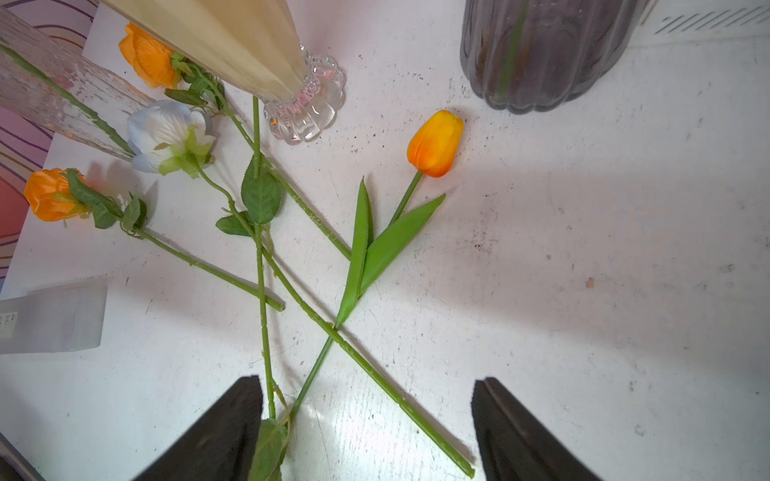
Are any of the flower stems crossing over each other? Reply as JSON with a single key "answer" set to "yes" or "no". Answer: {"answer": "yes"}
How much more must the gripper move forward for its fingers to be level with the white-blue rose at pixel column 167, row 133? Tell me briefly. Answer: 0.232 meters ahead.
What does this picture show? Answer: Several flowers with green stems lie on a white, speckled surface near some glass vessels, with two dark gripper fingers at the bottom edge.
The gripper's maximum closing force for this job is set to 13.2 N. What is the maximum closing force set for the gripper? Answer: The maximum closing force is set to 13.2 N.
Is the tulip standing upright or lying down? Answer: lying down
